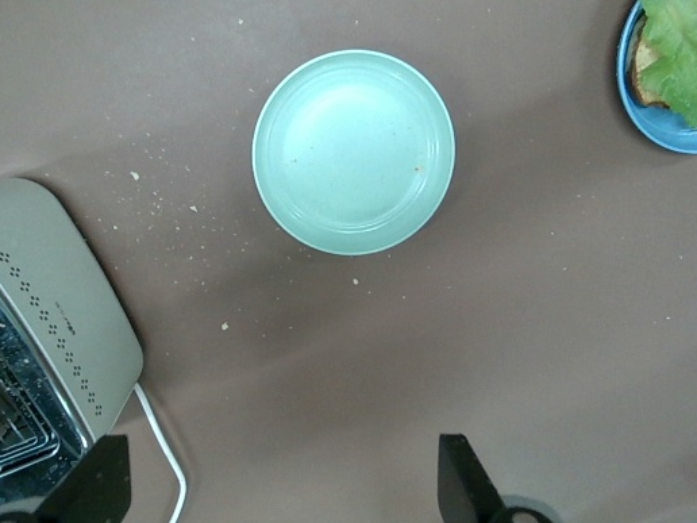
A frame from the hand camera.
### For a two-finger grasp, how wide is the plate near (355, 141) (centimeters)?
I'd put it at 19.8 cm.

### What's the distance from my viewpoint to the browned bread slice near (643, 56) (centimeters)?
Its depth is about 49.3 cm.

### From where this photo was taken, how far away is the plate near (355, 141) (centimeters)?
Around 52.2 cm.

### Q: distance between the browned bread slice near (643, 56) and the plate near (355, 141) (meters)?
approx 0.284 m

